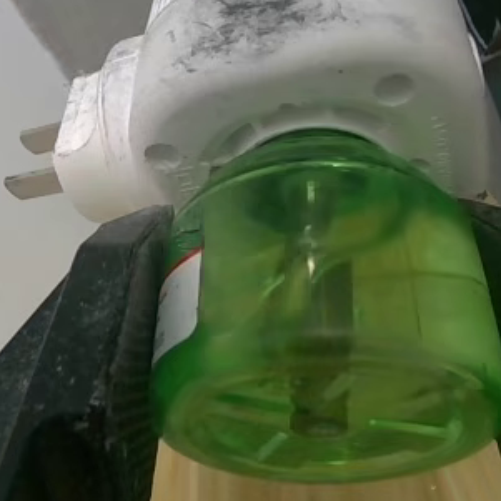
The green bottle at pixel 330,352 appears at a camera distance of 6 centimetres.
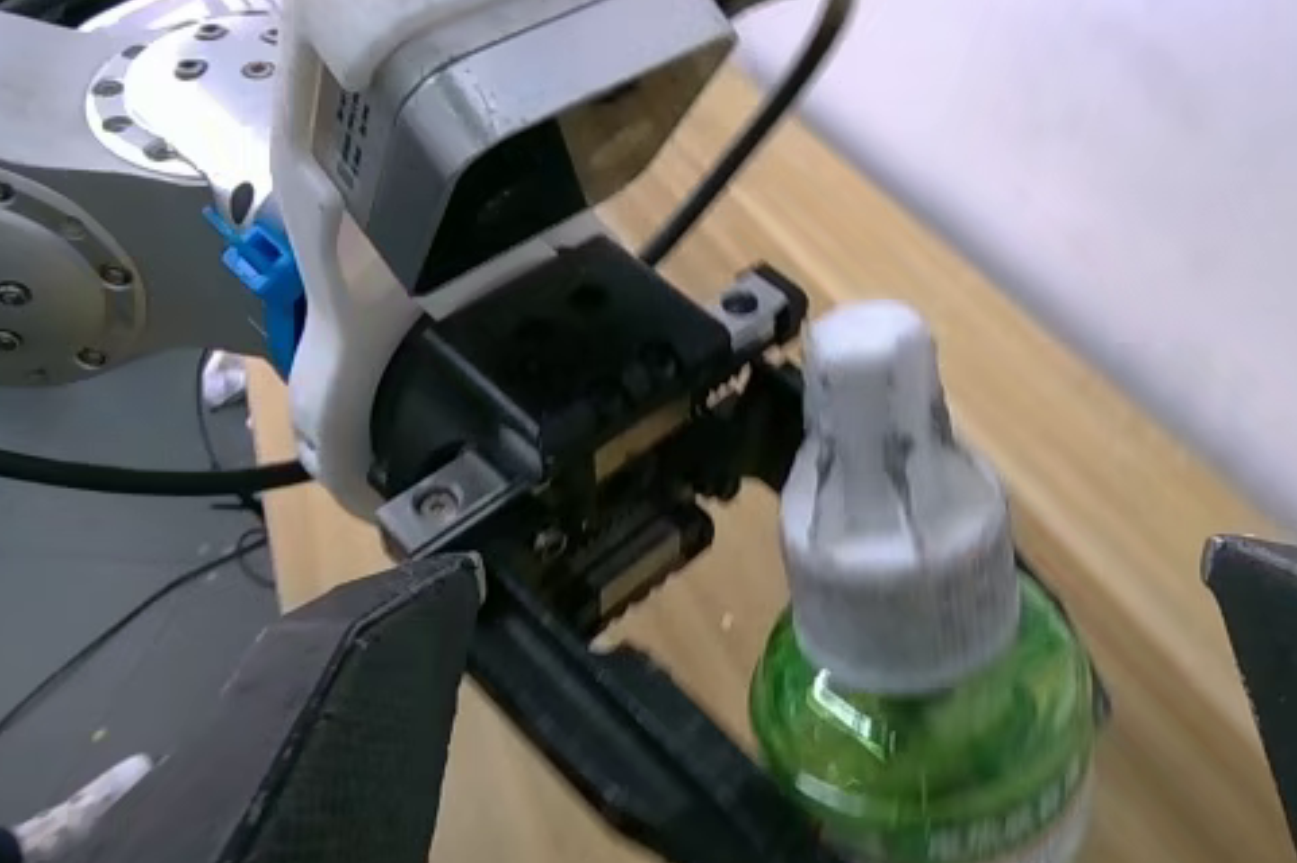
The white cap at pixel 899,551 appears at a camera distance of 13 centimetres.
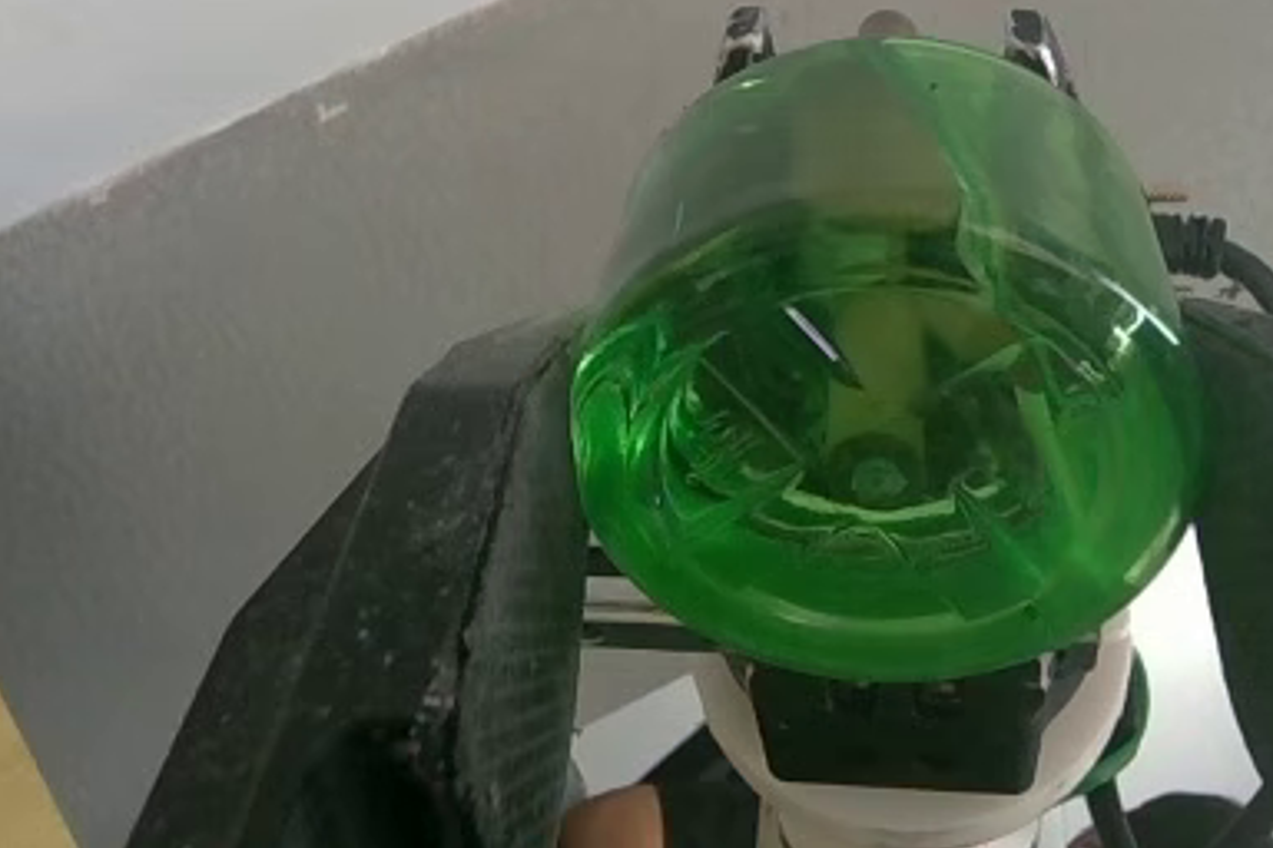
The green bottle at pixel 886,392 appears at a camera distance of 9 centimetres.
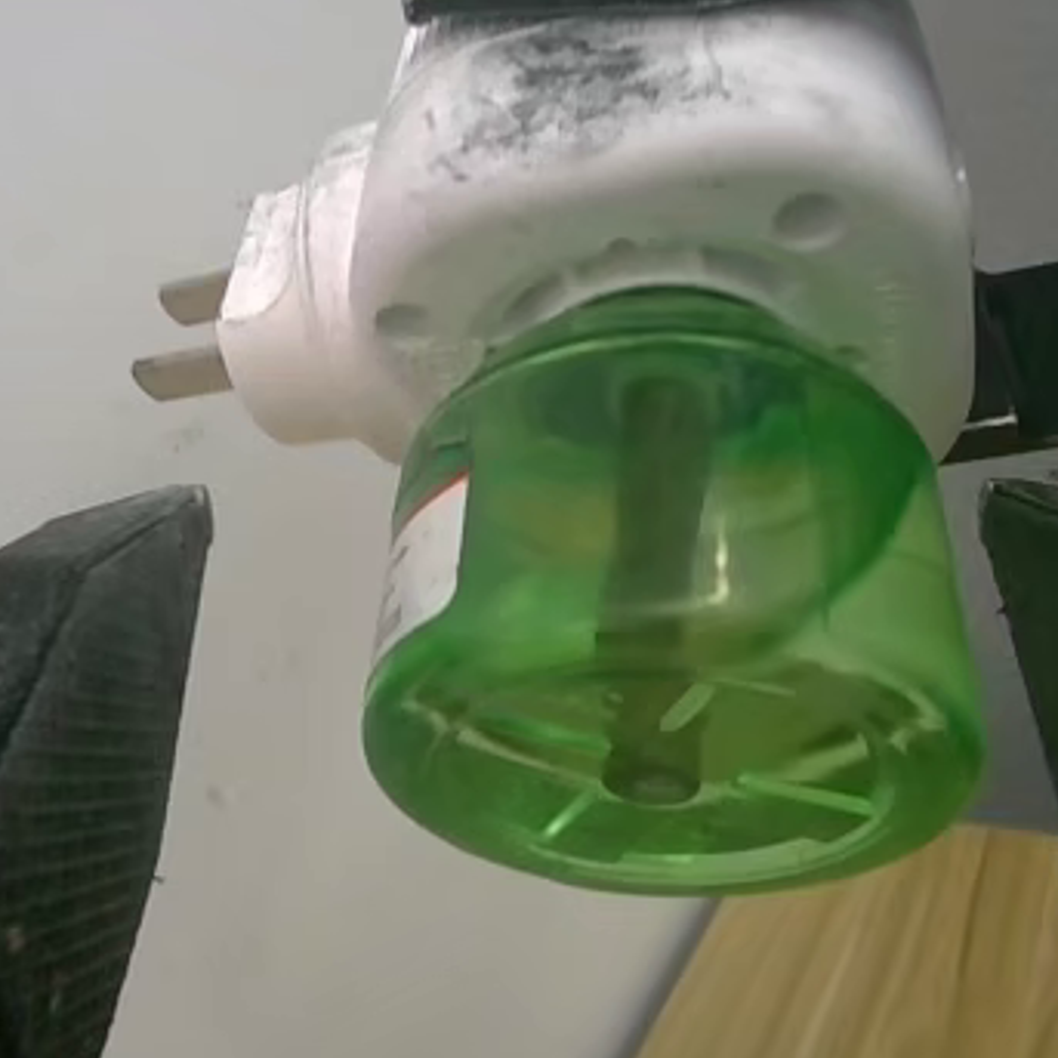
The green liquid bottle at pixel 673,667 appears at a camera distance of 8 centimetres.
